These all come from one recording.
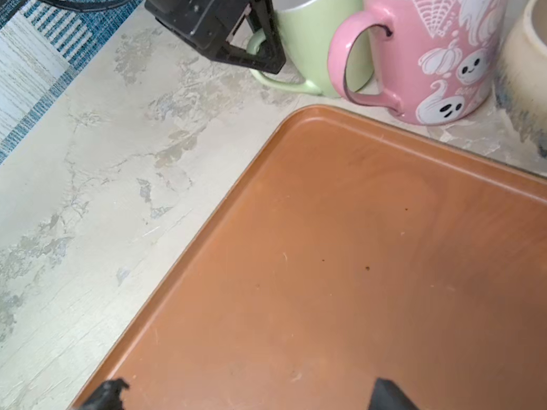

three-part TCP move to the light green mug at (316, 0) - 5.3 cm to the right, then 9.4 cm up, then 22.3 cm forward
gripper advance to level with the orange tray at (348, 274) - 14.9 cm
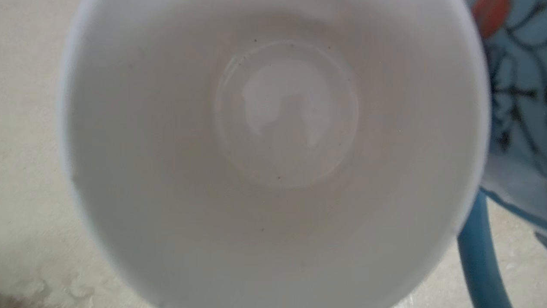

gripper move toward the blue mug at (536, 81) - 3.9 cm to the right, then 7.1 cm up, then 1.5 cm back
